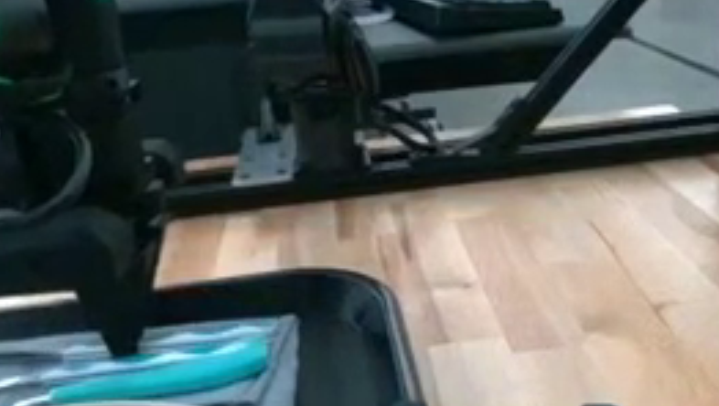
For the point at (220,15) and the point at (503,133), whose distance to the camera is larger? The point at (220,15) is farther.
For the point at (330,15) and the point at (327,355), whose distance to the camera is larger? The point at (330,15) is farther.
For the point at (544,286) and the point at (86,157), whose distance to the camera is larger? The point at (544,286) is farther.
